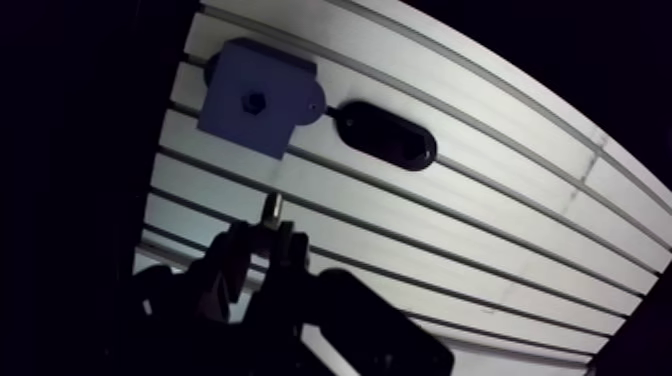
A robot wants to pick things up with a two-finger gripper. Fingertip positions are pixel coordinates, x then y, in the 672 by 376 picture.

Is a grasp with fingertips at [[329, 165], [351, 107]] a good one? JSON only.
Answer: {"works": false, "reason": "finger_hits_object"}

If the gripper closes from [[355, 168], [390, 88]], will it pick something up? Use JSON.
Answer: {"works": true}

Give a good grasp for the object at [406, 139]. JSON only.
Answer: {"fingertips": [[372, 165], [402, 105]]}

